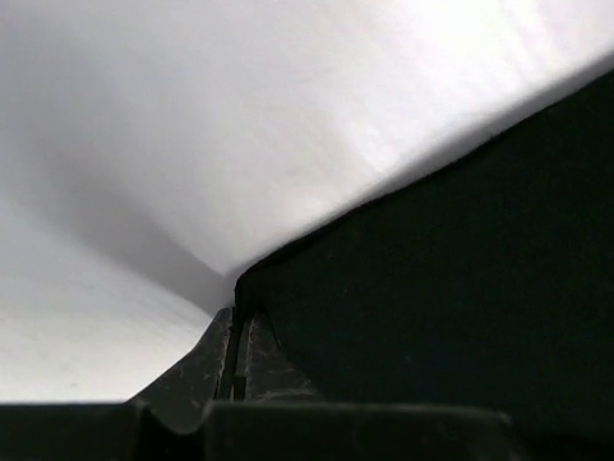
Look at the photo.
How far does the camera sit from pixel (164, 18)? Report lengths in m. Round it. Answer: 0.09 m
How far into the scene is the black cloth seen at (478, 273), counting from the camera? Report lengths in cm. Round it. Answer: 14 cm
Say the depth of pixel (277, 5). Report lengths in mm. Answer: 95 mm
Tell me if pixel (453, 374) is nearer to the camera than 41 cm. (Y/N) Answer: Y
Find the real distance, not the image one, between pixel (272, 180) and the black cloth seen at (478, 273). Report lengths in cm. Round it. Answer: 6 cm
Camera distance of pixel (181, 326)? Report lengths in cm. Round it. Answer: 15 cm
